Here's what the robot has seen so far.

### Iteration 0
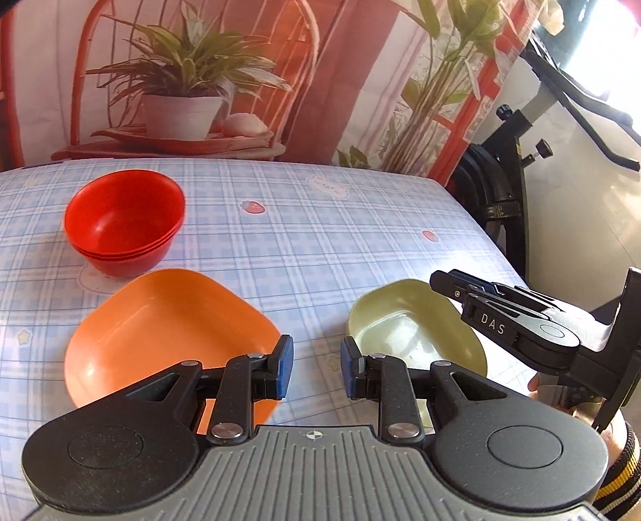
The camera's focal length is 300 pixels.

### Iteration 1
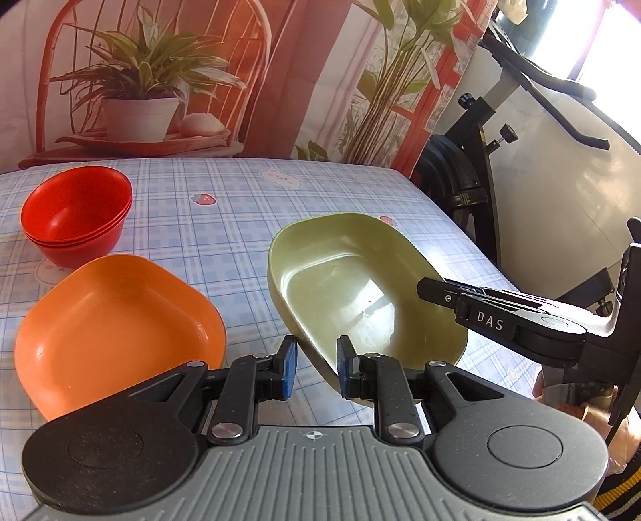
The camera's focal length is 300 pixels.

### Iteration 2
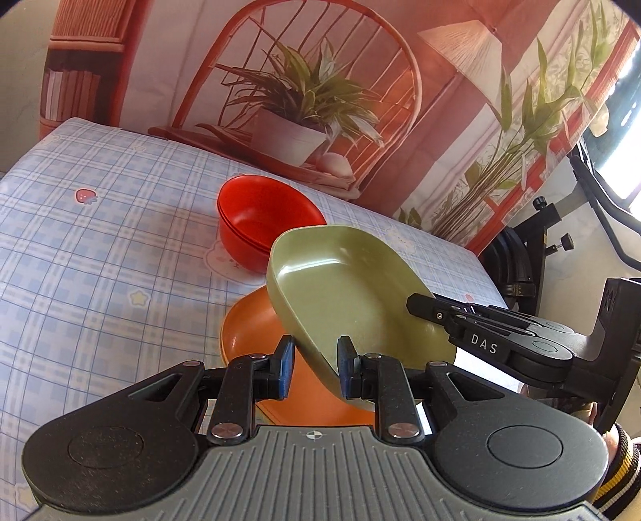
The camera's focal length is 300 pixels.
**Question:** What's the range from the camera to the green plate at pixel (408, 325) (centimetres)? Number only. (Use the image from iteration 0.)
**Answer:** 30.4

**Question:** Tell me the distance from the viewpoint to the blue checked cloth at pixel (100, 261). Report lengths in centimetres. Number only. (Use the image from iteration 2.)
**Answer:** 21.8

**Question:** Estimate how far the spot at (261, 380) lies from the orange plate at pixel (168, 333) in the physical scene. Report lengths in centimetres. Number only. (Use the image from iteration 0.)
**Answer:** 15.9

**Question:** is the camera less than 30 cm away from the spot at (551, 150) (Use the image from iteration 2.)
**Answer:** No

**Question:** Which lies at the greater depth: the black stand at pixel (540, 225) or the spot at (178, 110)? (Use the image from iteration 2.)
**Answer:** black stand at pixel (540, 225)

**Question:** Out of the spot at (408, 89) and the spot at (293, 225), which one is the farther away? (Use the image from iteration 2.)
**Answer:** spot at (408, 89)

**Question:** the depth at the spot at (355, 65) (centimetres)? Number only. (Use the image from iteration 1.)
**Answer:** 50.4

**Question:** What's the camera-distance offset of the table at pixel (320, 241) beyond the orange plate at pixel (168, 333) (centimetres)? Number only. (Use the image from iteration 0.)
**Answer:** 14.0

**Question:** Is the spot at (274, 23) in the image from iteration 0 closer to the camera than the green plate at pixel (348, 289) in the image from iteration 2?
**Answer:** No

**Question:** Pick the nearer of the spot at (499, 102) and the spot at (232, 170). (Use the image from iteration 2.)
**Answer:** spot at (232, 170)

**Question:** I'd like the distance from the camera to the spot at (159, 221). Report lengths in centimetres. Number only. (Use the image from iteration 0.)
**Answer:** 26.5

